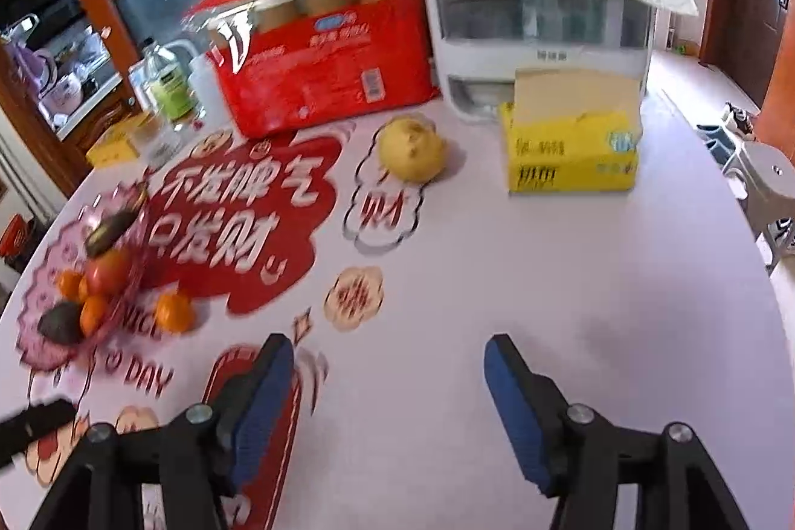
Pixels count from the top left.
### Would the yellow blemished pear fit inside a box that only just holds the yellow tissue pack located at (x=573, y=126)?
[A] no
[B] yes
[B]

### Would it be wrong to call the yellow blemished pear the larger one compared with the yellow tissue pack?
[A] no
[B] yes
[B]

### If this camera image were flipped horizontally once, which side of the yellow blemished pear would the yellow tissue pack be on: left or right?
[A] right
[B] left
[B]

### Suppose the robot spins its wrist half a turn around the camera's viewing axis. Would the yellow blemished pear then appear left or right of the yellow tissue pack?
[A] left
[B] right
[B]

